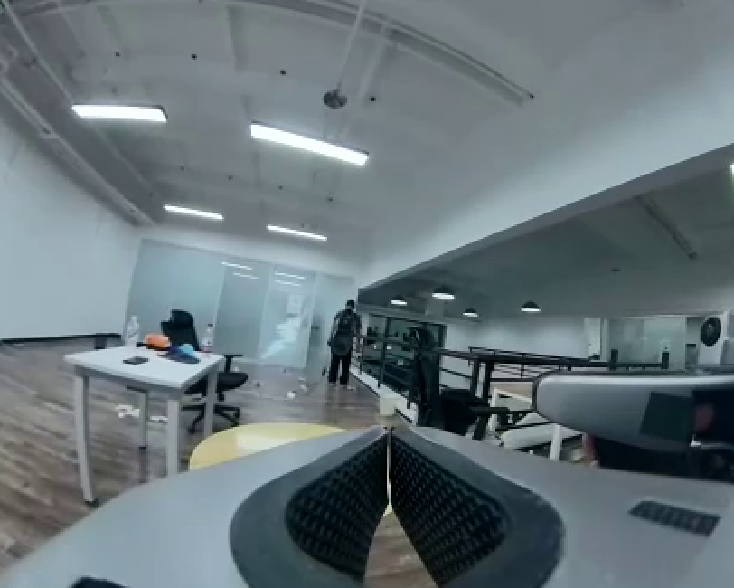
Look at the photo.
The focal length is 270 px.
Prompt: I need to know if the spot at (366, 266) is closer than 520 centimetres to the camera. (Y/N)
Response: N

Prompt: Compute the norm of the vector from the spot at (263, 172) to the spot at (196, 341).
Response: About 3535 millimetres

